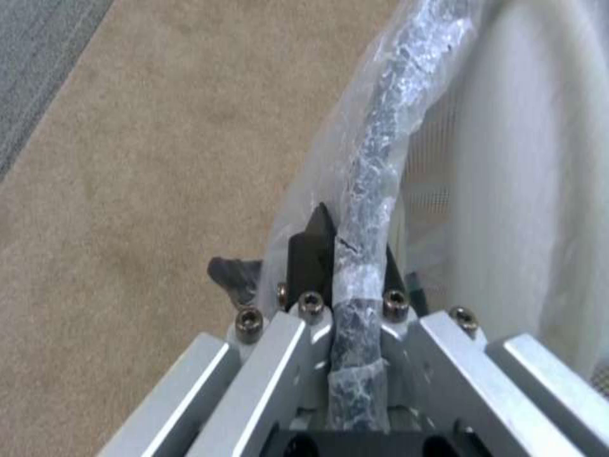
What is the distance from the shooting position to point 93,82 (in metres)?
0.583

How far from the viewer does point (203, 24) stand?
691 mm

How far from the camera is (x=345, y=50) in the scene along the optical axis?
73.3cm

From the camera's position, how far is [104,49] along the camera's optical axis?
61.6 centimetres

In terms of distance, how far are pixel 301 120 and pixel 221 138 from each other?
162 millimetres

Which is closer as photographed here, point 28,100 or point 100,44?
point 28,100

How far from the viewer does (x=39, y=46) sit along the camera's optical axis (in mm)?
604

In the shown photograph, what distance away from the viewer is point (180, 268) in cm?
47.6

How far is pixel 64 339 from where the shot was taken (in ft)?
1.361

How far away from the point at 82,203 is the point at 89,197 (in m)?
0.012

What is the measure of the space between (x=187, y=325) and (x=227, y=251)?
0.342 feet

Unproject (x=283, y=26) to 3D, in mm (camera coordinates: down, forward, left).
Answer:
(-363, 729, 53)

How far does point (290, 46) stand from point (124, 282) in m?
0.511

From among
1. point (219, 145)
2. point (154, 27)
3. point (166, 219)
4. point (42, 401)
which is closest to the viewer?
point (42, 401)

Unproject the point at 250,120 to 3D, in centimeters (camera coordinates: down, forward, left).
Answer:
(-16.4, 60.7, 10.9)

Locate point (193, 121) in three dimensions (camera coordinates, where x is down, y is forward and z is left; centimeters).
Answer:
(-15.7, 58.5, 21.4)

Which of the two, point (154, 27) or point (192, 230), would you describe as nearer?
point (192, 230)

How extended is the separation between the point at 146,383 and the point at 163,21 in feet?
1.880

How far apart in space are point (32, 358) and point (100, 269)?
0.113 metres

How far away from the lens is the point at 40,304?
0.426 m

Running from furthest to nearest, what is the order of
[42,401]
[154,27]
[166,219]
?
[154,27]
[166,219]
[42,401]

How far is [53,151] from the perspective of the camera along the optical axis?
1.690 feet

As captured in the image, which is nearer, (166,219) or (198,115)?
(166,219)
